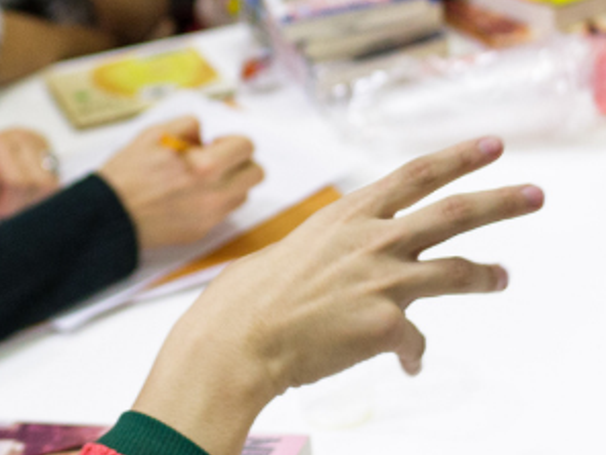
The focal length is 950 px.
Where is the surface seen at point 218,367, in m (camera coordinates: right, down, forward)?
(-0.05, 0.09, 0.60)

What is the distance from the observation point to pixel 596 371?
697mm

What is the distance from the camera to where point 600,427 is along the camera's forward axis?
650mm

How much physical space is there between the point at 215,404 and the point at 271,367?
0.04 metres

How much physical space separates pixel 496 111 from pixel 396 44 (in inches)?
7.5

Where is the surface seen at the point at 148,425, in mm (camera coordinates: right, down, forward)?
(-90, 117, 577)

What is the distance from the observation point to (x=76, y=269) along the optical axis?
36.1 inches

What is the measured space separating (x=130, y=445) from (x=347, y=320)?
15cm

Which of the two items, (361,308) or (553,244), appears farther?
(553,244)

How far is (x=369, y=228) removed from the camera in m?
0.64

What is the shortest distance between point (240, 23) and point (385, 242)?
3.01 feet

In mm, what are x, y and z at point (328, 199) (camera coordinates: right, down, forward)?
(28, -28, 1003)

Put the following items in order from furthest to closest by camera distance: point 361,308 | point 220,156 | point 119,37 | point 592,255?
point 119,37 → point 220,156 → point 592,255 → point 361,308

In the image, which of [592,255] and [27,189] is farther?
[27,189]

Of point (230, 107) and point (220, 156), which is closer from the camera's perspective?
point (220, 156)

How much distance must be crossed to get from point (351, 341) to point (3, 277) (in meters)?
0.40

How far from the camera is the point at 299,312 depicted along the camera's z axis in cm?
61

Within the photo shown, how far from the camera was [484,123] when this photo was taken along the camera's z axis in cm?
107

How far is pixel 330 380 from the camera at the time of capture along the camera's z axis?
752 millimetres

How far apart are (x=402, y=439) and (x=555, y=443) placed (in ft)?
0.37

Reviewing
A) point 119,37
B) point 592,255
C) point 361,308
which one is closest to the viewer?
point 361,308

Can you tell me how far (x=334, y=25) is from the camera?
118 cm

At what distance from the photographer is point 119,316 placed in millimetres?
911
